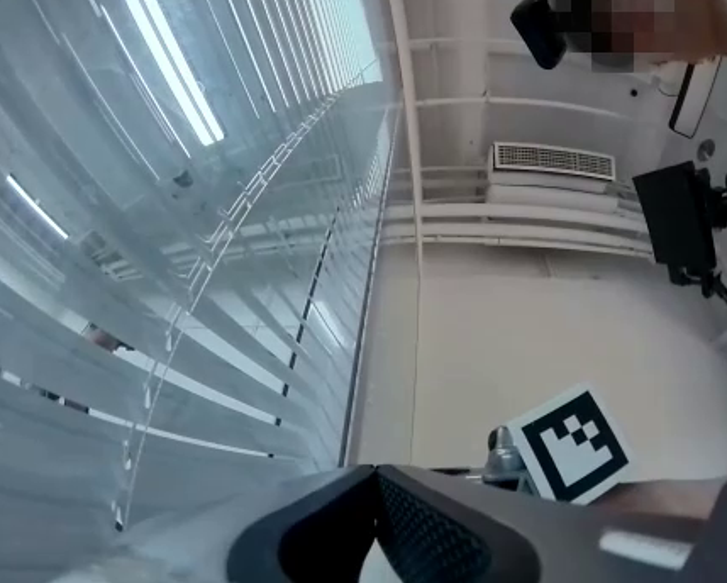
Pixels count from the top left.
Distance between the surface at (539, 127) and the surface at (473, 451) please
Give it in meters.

2.63 m

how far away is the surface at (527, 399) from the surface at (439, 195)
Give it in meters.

1.85 m

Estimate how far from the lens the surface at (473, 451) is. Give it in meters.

1.37 m

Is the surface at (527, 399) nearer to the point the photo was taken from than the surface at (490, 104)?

yes

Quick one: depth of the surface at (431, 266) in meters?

2.33 m

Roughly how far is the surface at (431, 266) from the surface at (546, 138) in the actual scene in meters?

1.59 m

